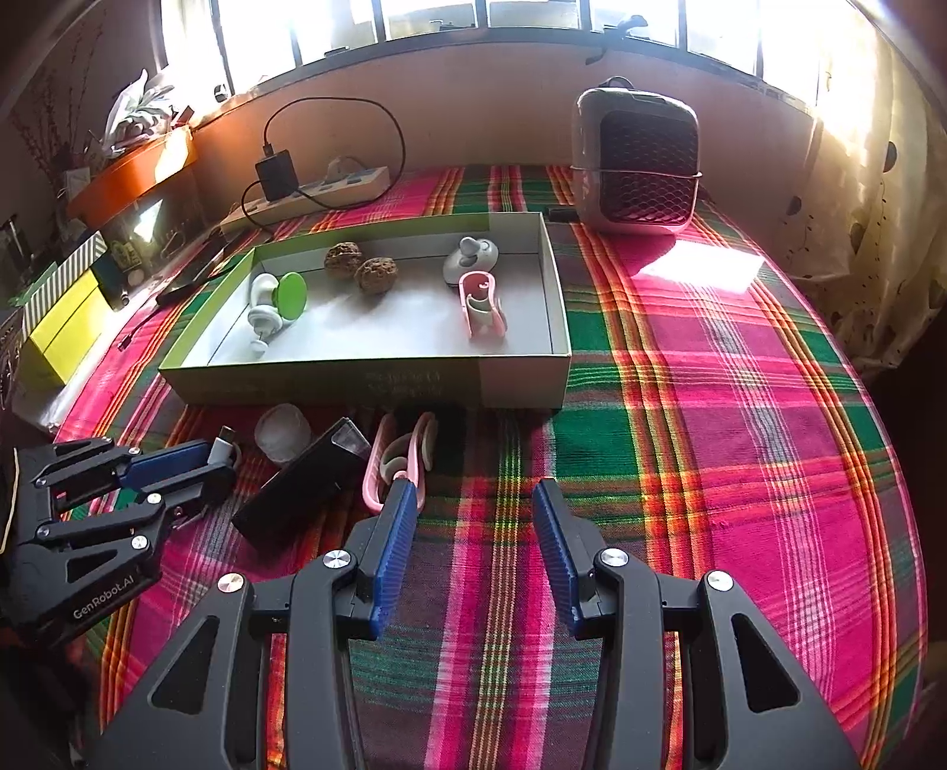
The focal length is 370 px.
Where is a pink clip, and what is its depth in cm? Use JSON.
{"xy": [406, 455], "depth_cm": 14.7}
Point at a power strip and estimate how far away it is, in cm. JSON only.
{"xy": [363, 185], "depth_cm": 37.1}
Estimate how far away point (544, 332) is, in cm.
20.0
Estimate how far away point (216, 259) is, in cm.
33.0
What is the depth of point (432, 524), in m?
0.138
